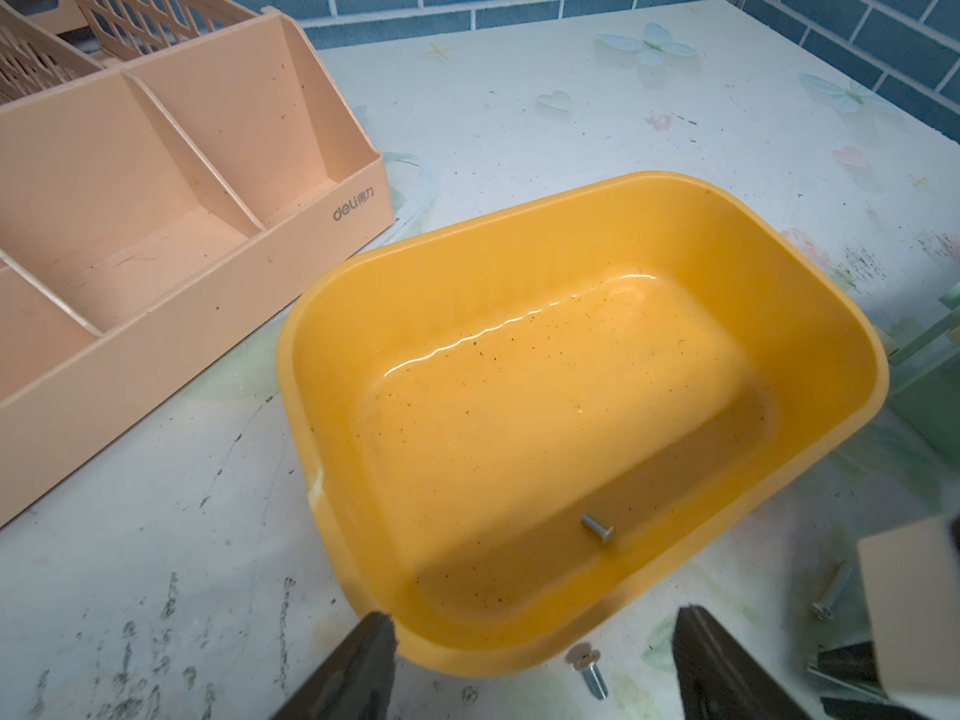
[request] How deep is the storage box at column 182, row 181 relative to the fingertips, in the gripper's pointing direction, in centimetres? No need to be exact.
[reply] 17
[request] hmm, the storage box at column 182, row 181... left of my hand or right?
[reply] left
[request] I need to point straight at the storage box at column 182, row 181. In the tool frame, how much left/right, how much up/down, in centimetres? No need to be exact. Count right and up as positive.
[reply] (-19, 8)
